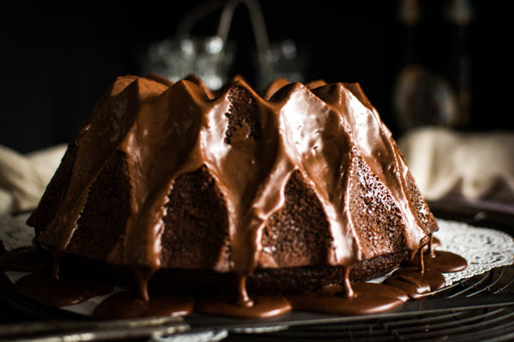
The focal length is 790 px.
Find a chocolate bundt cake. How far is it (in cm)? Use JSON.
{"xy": [233, 185], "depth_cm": 47.4}
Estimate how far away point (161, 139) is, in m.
0.487
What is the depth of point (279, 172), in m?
0.472
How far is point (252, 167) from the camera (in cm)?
47.9
